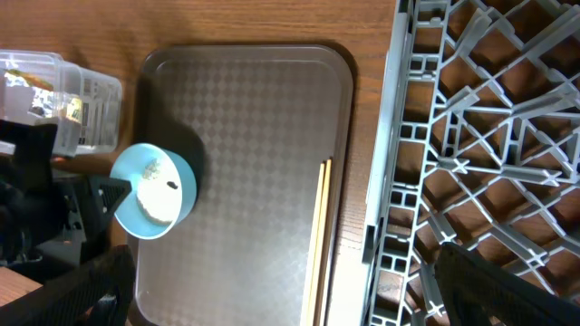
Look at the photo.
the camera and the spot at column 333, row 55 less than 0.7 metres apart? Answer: Yes.
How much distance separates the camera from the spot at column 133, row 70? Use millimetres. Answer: 432 millimetres.
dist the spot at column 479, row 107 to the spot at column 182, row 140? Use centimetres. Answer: 34.7 centimetres.
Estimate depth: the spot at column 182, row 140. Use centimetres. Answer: 40.1 centimetres.
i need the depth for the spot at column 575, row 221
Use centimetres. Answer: 25.5 centimetres.
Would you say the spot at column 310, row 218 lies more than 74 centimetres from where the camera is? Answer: No.
